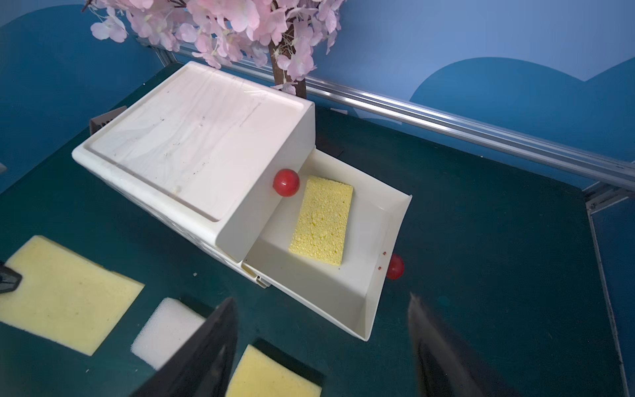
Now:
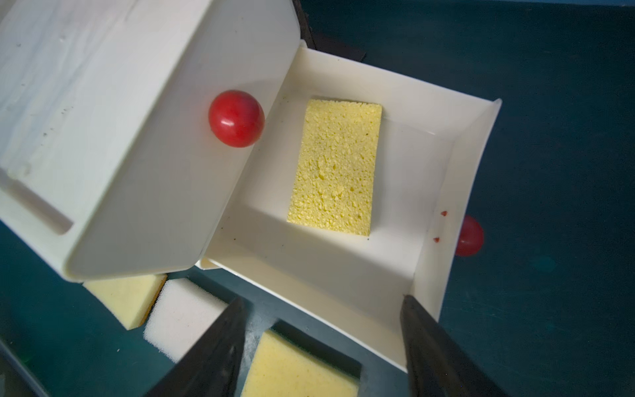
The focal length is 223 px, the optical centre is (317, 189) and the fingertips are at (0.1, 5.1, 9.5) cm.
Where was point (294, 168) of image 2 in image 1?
[296, 216]
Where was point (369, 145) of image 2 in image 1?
[344, 209]
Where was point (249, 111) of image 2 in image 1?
[295, 179]
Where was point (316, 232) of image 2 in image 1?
[306, 260]
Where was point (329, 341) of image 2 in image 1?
[301, 356]
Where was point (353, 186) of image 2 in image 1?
[333, 232]
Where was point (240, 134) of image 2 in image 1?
[289, 190]
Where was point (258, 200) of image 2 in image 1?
[269, 235]
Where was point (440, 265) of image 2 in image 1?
[378, 285]
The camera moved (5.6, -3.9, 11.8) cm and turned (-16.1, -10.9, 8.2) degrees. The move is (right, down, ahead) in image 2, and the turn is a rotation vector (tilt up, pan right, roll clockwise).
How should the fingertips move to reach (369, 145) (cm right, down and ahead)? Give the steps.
In image 1: (344, 209)
Lens distortion: small
Corrected for the turn = (344, 209) rotated by (16.1, 10.9, -8.2) degrees = (388, 138)
Shift in x = 388 − 369 = 19 px
Pixels from centre = 388 − 317 = 71 px
Depth = (focal length × move right − pixels from centre × move ahead) / shift = (223 × 5.6 − 71 × 11.8) / 19 = (1248.8 − 837.8) / 19 = 411 / 19 = 21.6 cm
Right of the camera ≈ 5.1 cm
Down from the camera ≈ -4.0 cm
Offset = (right, down, depth) − fingertips = (5.1, -4.0, 21.6) − (0.1, 5.1, 9.5) = (5.0, -9.1, 12.1) cm
Between the fingers? no
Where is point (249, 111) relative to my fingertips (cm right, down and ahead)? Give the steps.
In image 1: (295, 179)
Lens distortion: small
Corrected for the turn = (295, 179) rotated by (16.1, 10.9, -8.2) degrees = (332, 114)
Shift in x = 332 − 249 = 83 px
Pixels from centre = 332 − 317 = 15 px
Depth = (focal length × move right − pixels from centre × move ahead) / shift = (223 × 5.6 − 15 × 11.8) / 83 = (1248.8 − 177) / 83 = 1071.8 / 83 = 12.9 cm
Right of the camera ≈ -3.9 cm
Down from the camera ≈ -4.2 cm
Offset = (right, down, depth) − fingertips = (-3.9, -4.2, 12.9) − (0.1, 5.1, 9.5) = (-4.0, -9.3, 3.4) cm
Between the fingers? no
